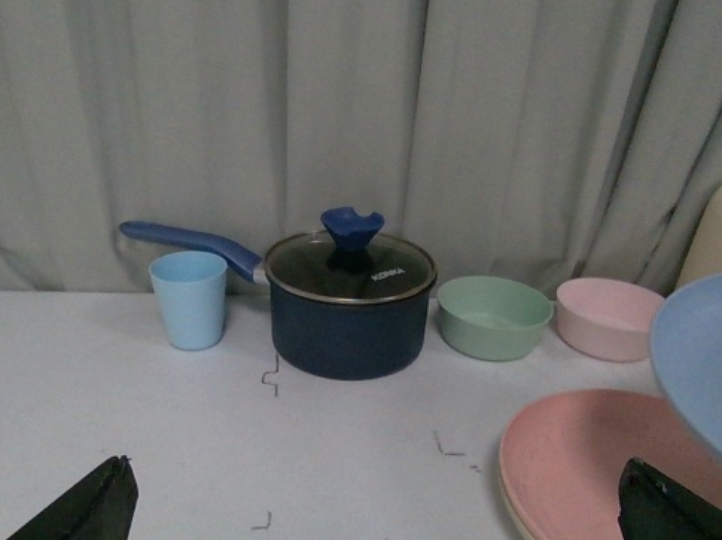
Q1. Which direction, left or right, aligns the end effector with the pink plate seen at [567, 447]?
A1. It's right for the pink plate seen at [567, 447].

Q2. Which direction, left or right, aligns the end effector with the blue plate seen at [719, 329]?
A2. It's right for the blue plate seen at [719, 329].

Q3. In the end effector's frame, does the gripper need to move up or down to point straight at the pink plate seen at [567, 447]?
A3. It's down.

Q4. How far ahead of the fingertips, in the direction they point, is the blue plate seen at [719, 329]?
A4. About 27.7 cm, forward only.

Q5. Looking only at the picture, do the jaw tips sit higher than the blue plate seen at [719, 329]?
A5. No.

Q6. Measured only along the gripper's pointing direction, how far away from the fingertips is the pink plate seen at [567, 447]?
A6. Roughly 28.6 cm ahead of the tips.

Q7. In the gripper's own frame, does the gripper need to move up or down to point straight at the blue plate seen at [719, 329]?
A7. It's down.

